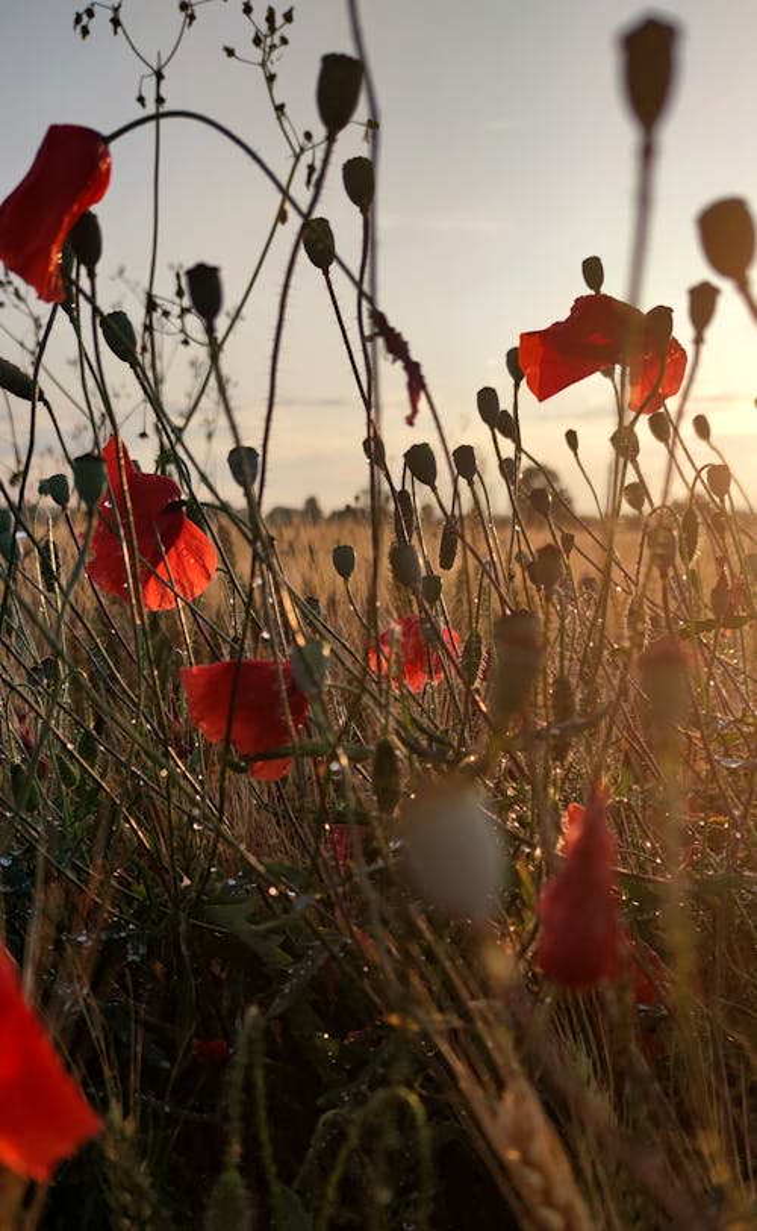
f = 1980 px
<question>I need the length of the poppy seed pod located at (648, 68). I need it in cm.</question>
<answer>Maybe 2.0 cm.</answer>
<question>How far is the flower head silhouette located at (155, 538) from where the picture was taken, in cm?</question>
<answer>62.2 cm, roughly.</answer>
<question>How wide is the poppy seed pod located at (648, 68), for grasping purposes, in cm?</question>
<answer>Best guess: 0.8 cm.</answer>
